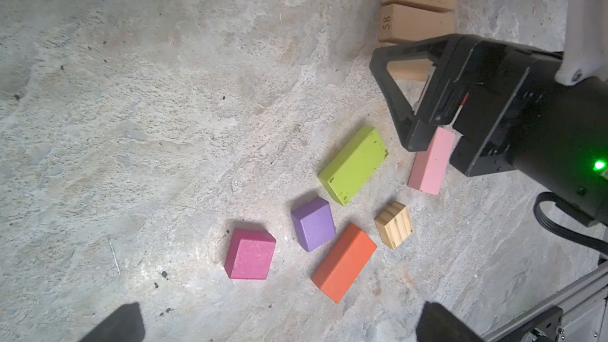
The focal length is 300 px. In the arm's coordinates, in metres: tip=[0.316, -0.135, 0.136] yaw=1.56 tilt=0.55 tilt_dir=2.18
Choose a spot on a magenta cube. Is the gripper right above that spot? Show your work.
Magenta cube: at (252, 244)
Spot straight below the gripper: (194, 198)
Error right in the picture: about 0.036 m
Error up in the picture: about -0.034 m
Picture right, in the arm's axes = (cos(yaw), sin(yaw)) = (cos(1.56), sin(1.56)) = (0.011, 1.000)
Picture up, in the arm's axes = (-sin(yaw), cos(yaw)) = (-1.000, 0.011)
Move = error right * picture right + error up * picture up = 0.036 * (0.011, 1.000) + (-0.034) * (-1.000, 0.011) = (0.034, 0.036) m
Goal = tip + move = (0.316, -0.135) + (0.034, 0.036) = (0.350, -0.099) m
Length of the move = sqrt(0.034^2 + 0.036^2) = 0.050 m
Lined up (within 0.02 m)? 0.050 >= 0.02, so no
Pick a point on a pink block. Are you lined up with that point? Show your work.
Pink block: at (431, 161)
Spot straight below the gripper: (194, 198)
Error right in the picture: about 0.221 m
Error up in the picture: about 0.006 m
Picture right, in the arm's axes = (cos(yaw), sin(yaw)) = (cos(1.56), sin(1.56)) = (0.011, 1.000)
Picture up, in the arm's axes = (-sin(yaw), cos(yaw)) = (-1.000, 0.011)
Move = error right * picture right + error up * picture up = 0.221 * (0.011, 1.000) + 0.006 * (-1.000, 0.011) = (-0.004, 0.221) m
Goal = tip + move = (0.316, -0.135) + (-0.004, 0.221) = (0.312, 0.086) m
Length of the move = sqrt((-0.004)^2 + 0.221^2) = 0.221 m
Lined up (within 0.02 m)? 0.221 >= 0.02, so no
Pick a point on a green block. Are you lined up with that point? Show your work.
Green block: at (357, 161)
Spot straight below the gripper: (194, 198)
Error right in the picture: about 0.128 m
Error up in the picture: about 0.014 m
Picture right, in the arm's axes = (cos(yaw), sin(yaw)) = (cos(1.56), sin(1.56)) = (0.011, 1.000)
Picture up, in the arm's axes = (-sin(yaw), cos(yaw)) = (-1.000, 0.011)
Move = error right * picture right + error up * picture up = 0.128 * (0.011, 1.000) + 0.014 * (-1.000, 0.011) = (-0.013, 0.128) m
Goal = tip + move = (0.316, -0.135) + (-0.013, 0.128) = (0.303, -0.007) m
Length of the move = sqrt((-0.013)^2 + 0.128^2) = 0.129 m
Lined up (within 0.02 m)? 0.129 >= 0.02, so no
